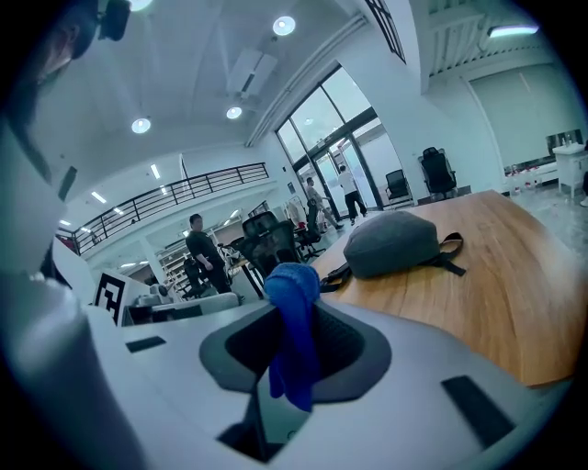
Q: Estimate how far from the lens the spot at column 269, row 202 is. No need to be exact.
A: roughly 701 cm
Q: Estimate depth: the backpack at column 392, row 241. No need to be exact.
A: roughly 36 cm
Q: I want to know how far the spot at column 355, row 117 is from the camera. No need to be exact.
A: roughly 313 cm
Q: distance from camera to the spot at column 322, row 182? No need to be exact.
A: roughly 487 cm
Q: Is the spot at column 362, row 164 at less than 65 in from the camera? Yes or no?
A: no
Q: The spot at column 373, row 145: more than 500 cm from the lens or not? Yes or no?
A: no
